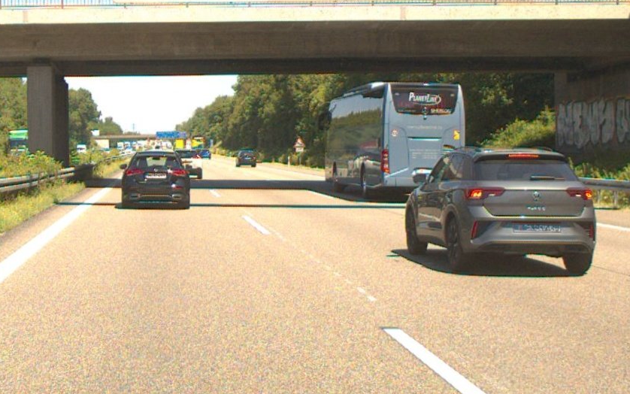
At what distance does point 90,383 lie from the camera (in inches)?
313

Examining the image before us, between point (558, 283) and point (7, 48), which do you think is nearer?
point (558, 283)

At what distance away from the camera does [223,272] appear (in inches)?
601

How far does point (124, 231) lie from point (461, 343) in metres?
13.2

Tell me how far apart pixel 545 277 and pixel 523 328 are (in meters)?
4.55

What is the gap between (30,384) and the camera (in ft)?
25.7

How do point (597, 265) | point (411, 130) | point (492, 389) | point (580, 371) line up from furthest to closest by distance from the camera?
point (411, 130), point (597, 265), point (580, 371), point (492, 389)

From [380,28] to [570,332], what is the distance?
128ft

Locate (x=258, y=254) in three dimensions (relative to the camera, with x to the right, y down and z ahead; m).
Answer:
(-0.84, 0.81, 17.95)

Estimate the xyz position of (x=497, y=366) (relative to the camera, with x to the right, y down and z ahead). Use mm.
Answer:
(1291, 1153, 8957)

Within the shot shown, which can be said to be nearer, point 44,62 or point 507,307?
point 507,307

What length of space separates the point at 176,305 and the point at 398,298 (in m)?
2.44

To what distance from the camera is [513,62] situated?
2272 inches

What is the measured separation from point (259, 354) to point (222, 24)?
38.3 m

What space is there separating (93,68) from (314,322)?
151ft

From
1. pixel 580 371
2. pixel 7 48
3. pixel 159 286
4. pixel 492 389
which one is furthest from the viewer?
pixel 7 48

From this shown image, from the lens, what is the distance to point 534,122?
6684cm

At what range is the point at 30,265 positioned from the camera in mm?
15517

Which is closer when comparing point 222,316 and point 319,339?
point 319,339

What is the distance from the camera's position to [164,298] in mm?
12428

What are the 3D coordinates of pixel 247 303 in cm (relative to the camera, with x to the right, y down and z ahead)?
(-68, 102, 1227)

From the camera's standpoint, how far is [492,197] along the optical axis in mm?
14464

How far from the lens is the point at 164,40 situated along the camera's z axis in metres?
47.9
